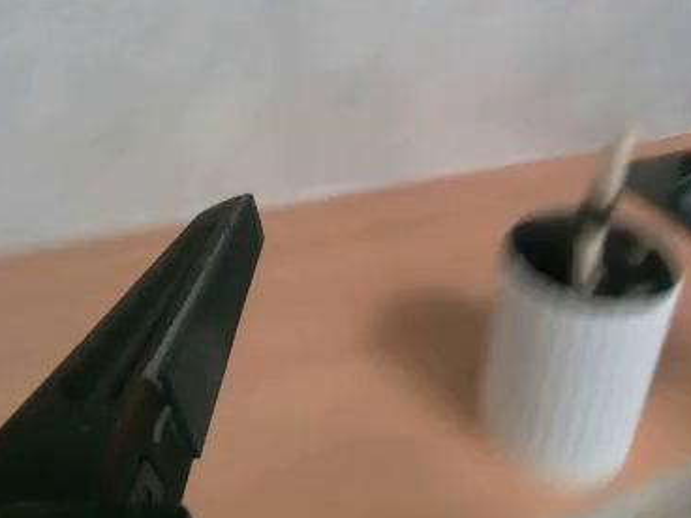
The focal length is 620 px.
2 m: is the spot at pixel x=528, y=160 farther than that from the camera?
No.
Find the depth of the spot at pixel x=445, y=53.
0.932 m.
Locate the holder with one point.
x=575, y=370
